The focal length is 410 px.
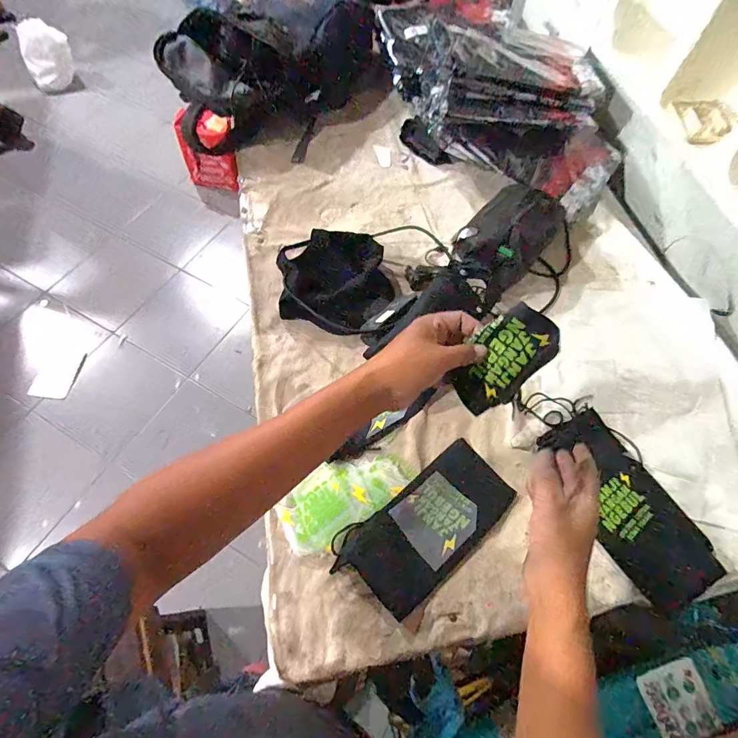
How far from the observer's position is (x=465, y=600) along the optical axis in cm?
45.9

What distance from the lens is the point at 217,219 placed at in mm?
1910

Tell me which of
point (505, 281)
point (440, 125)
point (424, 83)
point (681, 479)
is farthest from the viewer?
point (424, 83)

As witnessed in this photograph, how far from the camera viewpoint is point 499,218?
2.301 ft

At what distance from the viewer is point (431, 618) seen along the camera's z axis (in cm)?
45.0

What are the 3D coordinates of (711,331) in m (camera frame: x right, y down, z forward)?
(0.525, -0.058, 0.627)

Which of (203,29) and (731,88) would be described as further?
(203,29)

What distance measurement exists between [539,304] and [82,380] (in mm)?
1648

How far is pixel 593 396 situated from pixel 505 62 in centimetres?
60.5

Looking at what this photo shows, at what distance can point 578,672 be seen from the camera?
1.020 feet

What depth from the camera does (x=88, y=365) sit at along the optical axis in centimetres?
159.9

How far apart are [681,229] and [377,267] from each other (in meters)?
0.565

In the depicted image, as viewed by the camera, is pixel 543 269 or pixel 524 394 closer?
pixel 524 394

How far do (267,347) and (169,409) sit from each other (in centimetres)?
109.1

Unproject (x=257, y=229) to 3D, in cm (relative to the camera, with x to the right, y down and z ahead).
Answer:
(-20.6, -25.8, 75.4)

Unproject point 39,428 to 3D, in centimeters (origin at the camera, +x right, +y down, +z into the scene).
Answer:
(-115.9, 20.8, 143.7)

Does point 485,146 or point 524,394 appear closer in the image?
point 524,394

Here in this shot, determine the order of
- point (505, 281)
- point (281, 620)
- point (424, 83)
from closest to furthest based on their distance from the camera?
point (281, 620) → point (505, 281) → point (424, 83)

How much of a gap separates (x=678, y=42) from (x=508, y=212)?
28.4cm

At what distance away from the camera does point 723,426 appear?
0.571 m

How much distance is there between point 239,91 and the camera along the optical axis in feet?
2.614

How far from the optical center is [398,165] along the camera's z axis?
844 millimetres

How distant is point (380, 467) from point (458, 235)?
431 millimetres
